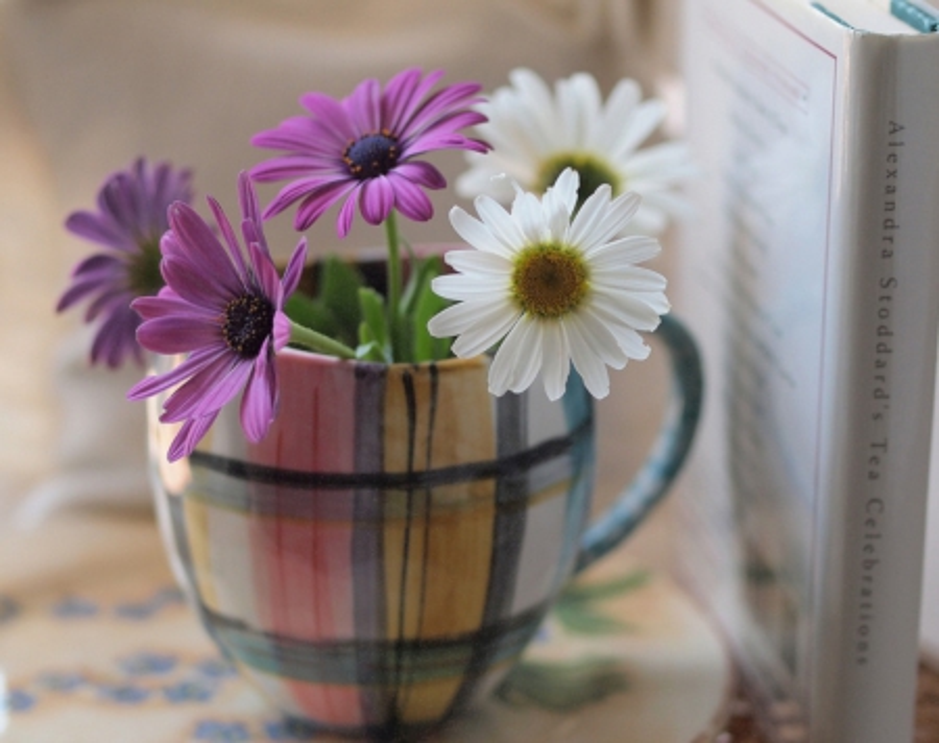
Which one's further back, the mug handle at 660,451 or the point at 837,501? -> the mug handle at 660,451
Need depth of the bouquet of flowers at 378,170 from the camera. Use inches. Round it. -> 17 inches
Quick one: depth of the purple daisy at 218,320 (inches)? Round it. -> 16 inches
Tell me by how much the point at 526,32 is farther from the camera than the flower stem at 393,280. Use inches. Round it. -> 7 inches
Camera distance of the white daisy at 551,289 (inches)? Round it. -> 16 inches
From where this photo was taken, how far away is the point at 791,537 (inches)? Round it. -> 19 inches
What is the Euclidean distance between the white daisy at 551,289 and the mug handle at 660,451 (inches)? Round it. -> 5 inches
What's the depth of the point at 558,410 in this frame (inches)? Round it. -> 18 inches
